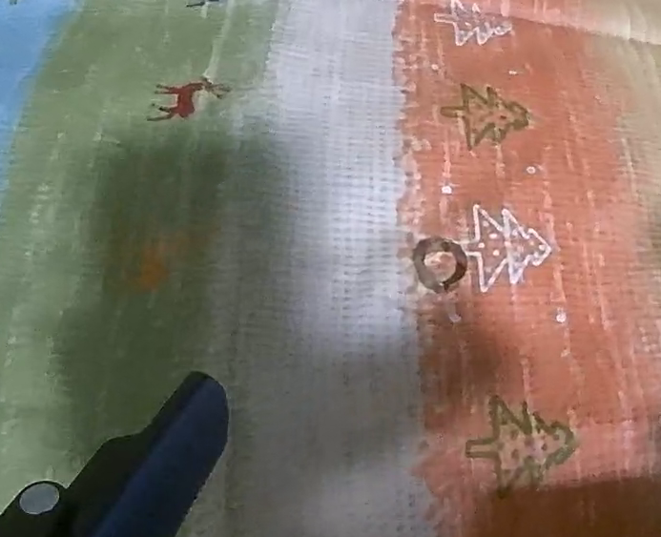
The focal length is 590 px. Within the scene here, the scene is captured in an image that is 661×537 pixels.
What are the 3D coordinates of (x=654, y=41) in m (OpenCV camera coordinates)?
(0.192, -0.138, 0.295)

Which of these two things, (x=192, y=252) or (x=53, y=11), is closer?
(x=192, y=252)

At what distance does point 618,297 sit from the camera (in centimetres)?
22.8

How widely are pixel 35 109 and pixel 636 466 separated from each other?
0.312m

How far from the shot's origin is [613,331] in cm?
22.2

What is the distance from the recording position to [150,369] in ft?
0.684

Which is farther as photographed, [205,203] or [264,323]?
[205,203]

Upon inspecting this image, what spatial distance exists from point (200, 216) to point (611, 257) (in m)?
0.177

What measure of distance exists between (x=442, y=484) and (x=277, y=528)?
0.197ft

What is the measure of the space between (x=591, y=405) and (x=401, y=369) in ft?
0.251

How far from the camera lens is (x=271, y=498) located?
0.626 ft

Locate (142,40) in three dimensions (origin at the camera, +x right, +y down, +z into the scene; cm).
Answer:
(-10.1, -11.2, 27.6)

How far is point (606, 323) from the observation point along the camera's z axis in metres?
0.223

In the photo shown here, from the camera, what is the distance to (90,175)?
243mm

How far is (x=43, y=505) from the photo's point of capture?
0.075 meters

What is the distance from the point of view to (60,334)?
8.37 inches

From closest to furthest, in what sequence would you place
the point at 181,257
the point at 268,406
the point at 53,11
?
1. the point at 268,406
2. the point at 181,257
3. the point at 53,11

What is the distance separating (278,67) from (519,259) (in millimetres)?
145

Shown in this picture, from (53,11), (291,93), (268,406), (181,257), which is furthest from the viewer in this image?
(53,11)

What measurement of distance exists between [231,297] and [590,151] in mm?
178

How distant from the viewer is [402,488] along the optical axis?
19.4 centimetres

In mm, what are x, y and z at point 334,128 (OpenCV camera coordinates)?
(1, -62, 256)

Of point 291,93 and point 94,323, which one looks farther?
point 291,93
